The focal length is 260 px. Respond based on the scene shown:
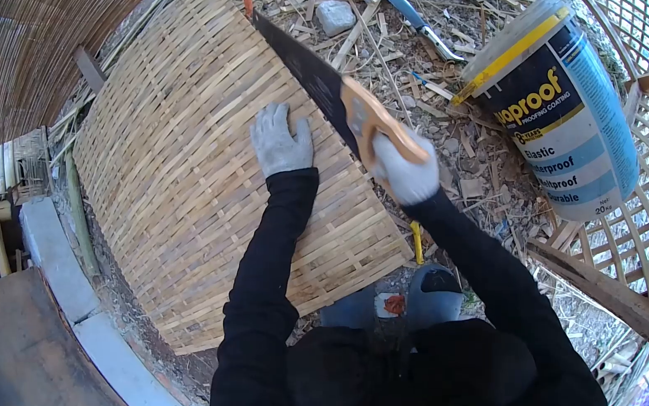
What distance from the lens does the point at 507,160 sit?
0.487 meters

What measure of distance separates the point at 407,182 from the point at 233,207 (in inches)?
15.15

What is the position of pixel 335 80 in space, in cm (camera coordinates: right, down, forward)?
(1.8, -19.6, 37.6)

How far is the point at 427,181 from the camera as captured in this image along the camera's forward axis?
12.74 inches

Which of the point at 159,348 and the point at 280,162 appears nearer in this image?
the point at 280,162

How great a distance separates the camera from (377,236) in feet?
1.617

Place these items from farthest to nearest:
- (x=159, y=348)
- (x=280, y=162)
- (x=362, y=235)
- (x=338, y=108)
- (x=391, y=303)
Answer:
(x=159, y=348), (x=391, y=303), (x=362, y=235), (x=280, y=162), (x=338, y=108)

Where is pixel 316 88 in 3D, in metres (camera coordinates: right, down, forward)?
(-0.015, -0.212, 0.439)

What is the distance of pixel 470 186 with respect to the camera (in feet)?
1.614

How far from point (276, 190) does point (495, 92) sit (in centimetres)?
43.4

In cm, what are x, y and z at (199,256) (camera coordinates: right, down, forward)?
(-32.1, 13.9, 59.0)

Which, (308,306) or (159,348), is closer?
(308,306)

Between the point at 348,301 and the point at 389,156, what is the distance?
1.145 ft

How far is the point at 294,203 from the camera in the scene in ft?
1.458

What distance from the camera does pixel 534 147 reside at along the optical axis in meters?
0.335

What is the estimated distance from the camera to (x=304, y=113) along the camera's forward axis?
482 millimetres

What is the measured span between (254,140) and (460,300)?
1.914ft

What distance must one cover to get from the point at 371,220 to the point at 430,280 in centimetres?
20.6

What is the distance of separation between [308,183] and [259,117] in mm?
168

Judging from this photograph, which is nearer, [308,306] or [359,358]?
[359,358]

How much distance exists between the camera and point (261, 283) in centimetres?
33.3

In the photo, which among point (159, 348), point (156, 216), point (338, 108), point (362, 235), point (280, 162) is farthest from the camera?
point (159, 348)

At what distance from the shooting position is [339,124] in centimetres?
43.4
